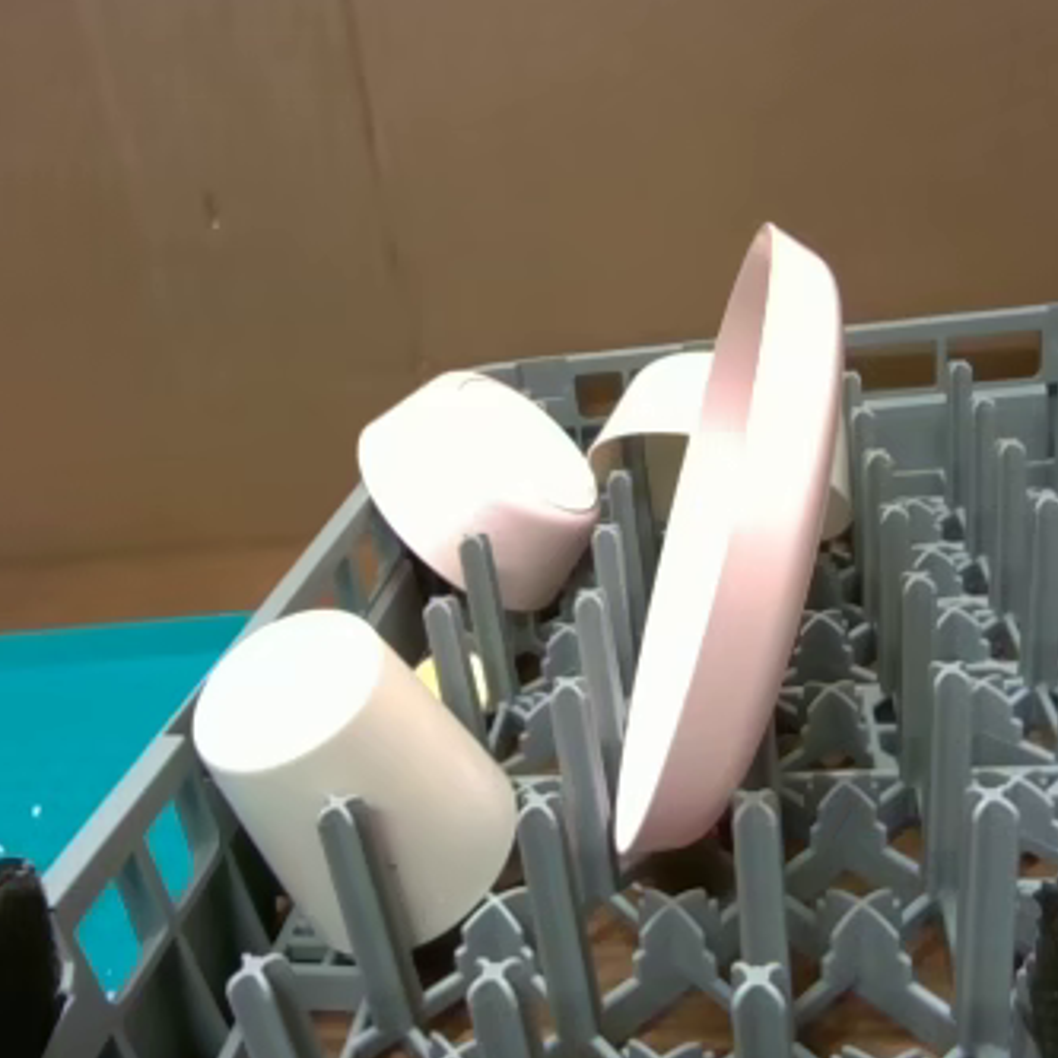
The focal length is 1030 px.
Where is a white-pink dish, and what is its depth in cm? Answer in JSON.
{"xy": [757, 462], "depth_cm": 21.4}
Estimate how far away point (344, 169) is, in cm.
55.9
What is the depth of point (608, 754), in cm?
35.5
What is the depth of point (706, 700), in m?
0.218
